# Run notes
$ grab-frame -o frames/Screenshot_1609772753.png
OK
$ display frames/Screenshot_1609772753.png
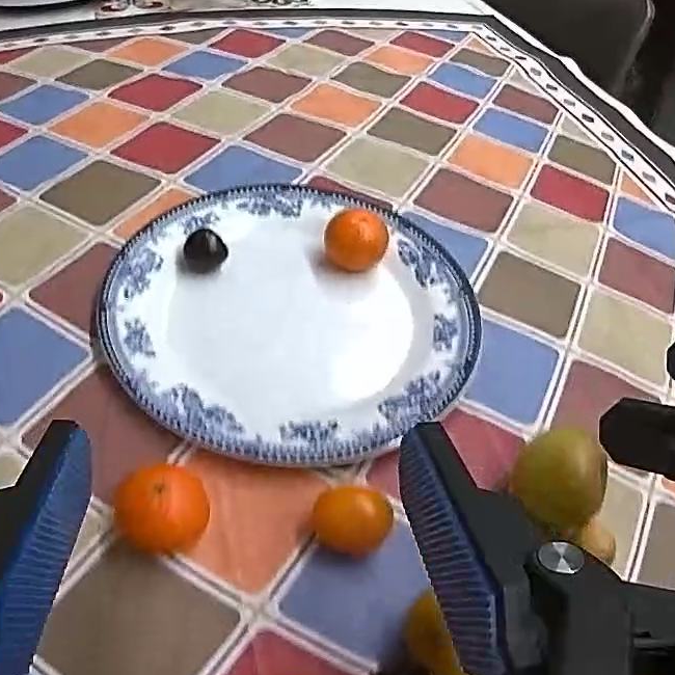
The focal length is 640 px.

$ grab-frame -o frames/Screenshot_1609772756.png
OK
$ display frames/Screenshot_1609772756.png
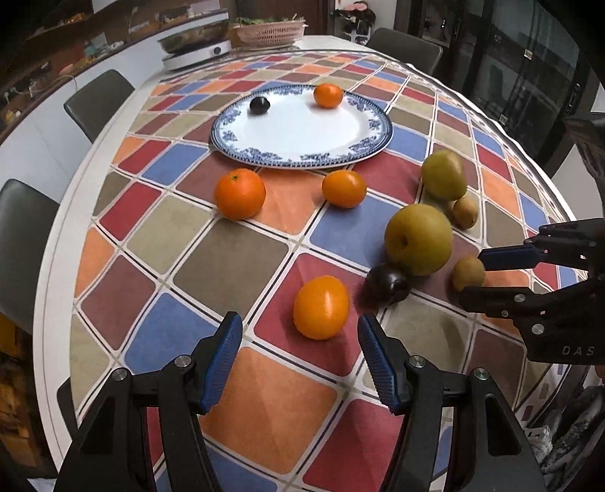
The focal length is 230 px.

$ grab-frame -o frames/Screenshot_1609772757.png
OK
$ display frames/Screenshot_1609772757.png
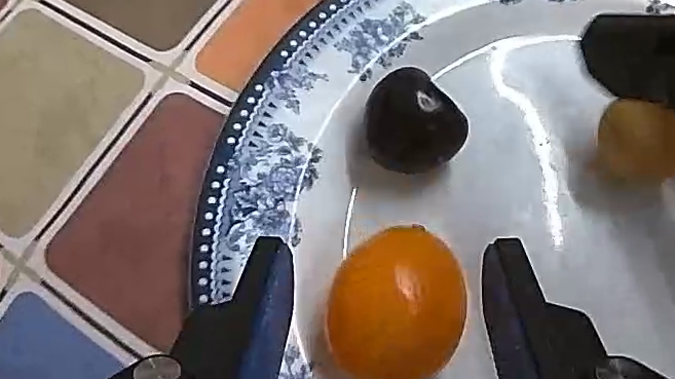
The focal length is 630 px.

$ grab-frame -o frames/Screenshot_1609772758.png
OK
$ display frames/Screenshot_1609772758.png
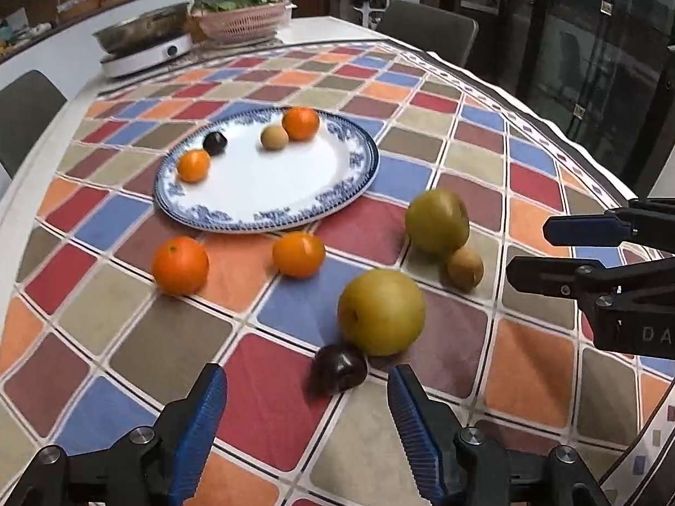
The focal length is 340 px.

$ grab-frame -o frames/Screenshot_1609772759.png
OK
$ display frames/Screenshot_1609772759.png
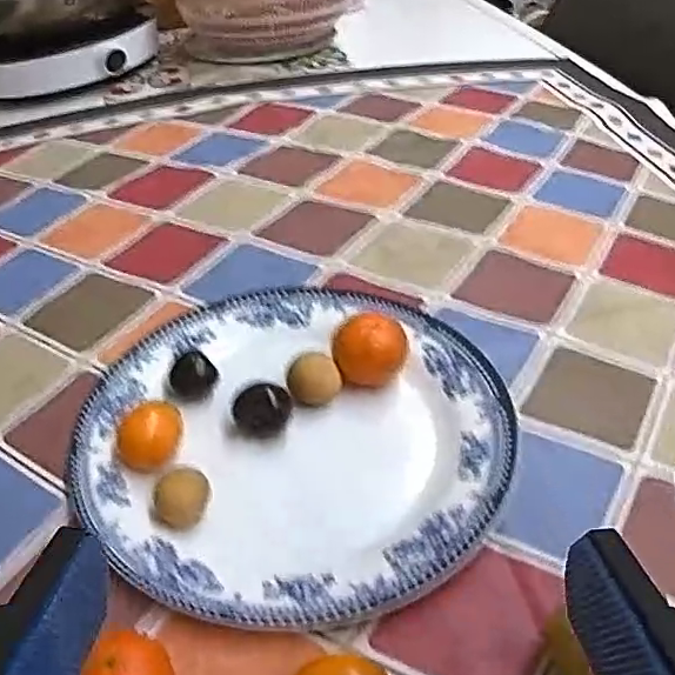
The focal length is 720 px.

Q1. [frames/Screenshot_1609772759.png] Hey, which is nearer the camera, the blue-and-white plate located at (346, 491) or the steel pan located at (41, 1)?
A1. the blue-and-white plate

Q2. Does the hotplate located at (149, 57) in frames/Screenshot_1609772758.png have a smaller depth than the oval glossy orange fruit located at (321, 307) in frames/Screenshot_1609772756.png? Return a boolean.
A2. false

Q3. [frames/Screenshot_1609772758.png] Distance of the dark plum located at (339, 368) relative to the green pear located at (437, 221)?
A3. 11.7 centimeters

